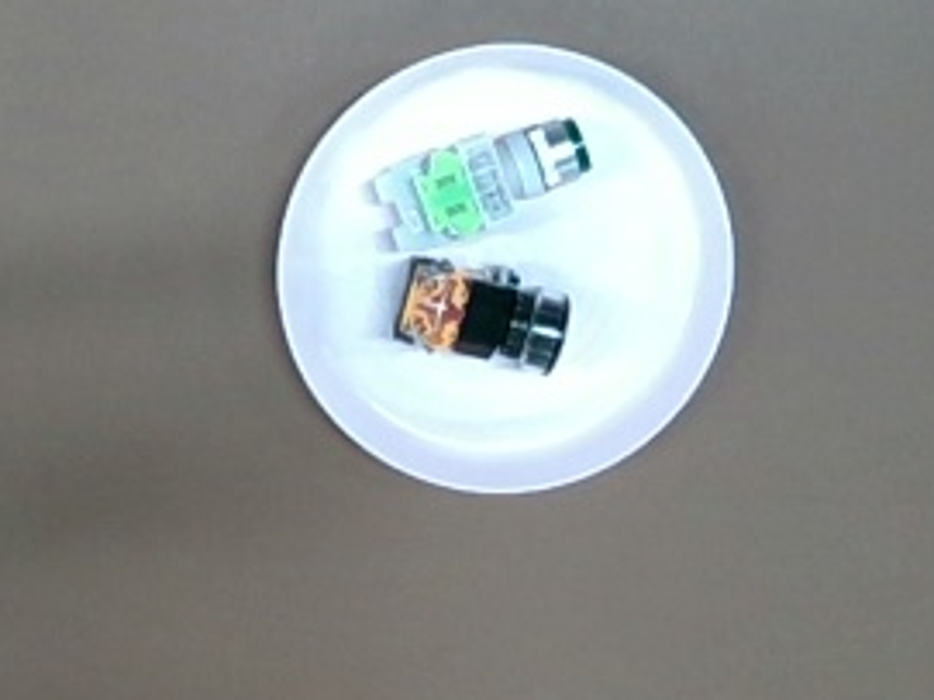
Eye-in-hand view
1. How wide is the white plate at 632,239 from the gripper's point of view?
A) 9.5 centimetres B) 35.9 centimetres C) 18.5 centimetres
C
